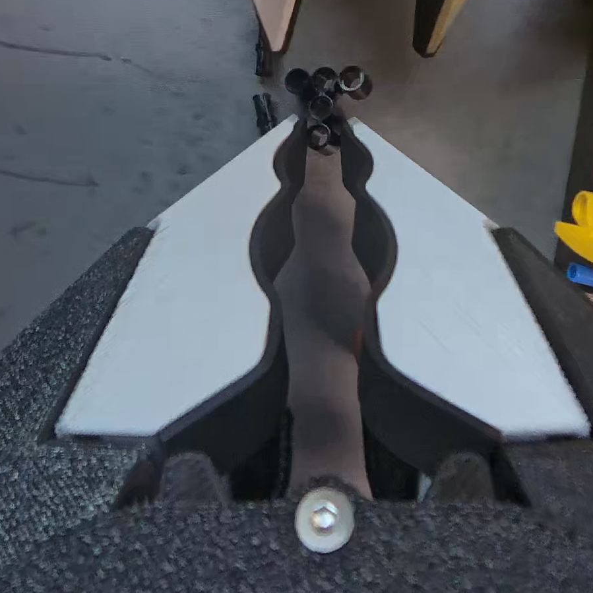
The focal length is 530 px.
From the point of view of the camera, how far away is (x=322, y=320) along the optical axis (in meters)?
0.154

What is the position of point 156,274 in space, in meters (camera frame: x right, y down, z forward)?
(-0.022, -0.005, 0.088)

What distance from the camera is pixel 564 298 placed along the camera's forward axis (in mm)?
81

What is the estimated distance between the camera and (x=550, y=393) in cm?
7.0

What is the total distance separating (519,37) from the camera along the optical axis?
0.469 ft

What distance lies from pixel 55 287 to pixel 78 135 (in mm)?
43

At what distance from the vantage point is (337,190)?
0.150 metres

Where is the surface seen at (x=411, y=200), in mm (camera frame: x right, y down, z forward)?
(22, -19, 99)

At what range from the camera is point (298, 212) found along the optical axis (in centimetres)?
15.1

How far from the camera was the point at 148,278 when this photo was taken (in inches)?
3.45

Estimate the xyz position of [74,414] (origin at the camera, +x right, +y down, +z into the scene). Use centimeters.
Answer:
(-2.7, 1.3, 7.2)

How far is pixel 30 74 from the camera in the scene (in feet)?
0.486

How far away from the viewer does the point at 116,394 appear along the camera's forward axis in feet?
0.241
